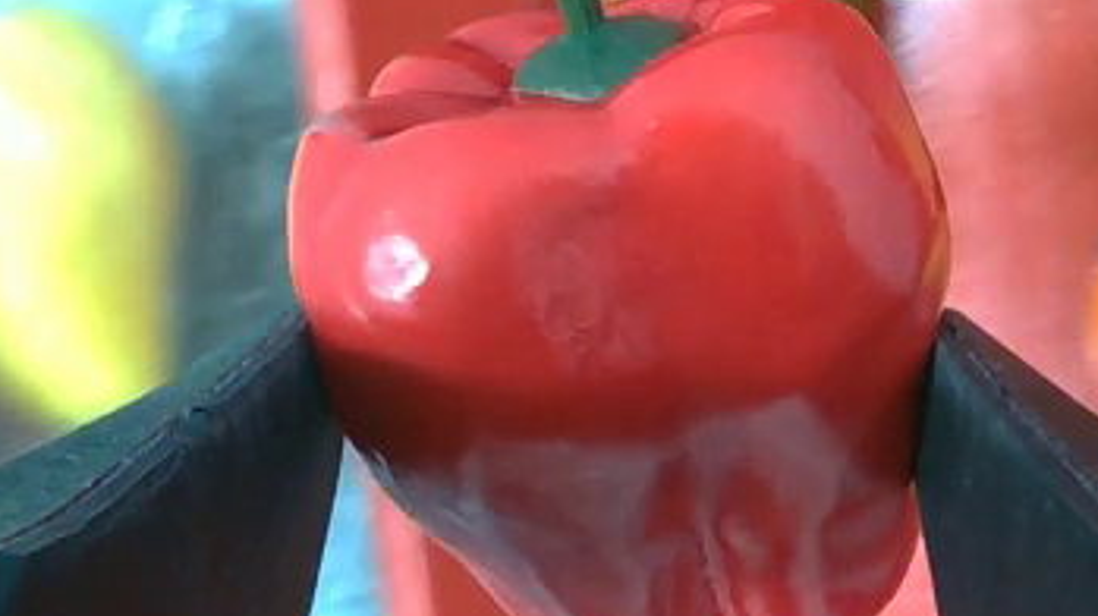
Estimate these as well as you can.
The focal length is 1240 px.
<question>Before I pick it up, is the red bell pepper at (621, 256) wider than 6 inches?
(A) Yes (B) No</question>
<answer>B</answer>
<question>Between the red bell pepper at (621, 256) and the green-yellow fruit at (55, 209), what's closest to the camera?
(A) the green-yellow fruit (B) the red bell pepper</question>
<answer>B</answer>
